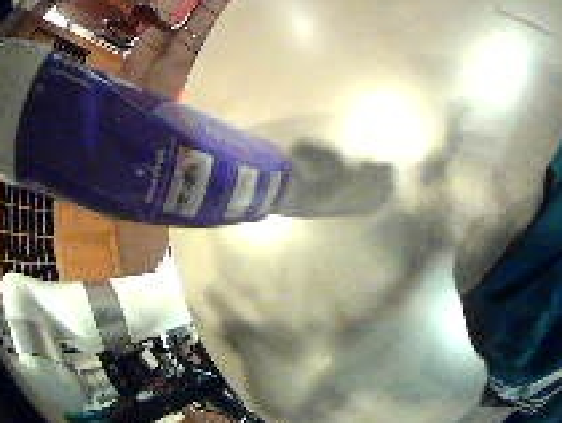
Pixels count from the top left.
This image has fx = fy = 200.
[request] For this image, determine the depth of the surface at (485, 113). I need it in centimetres.
[reply] 7.4
[request] Which is nearest the camera out of the surface at (378, 333) and the surface at (175, 84)?
[reply] surface at (378, 333)
[request] For my depth test, please say which of the surface at (153, 49) and the surface at (285, 129) is the farther object.
[reply] surface at (153, 49)
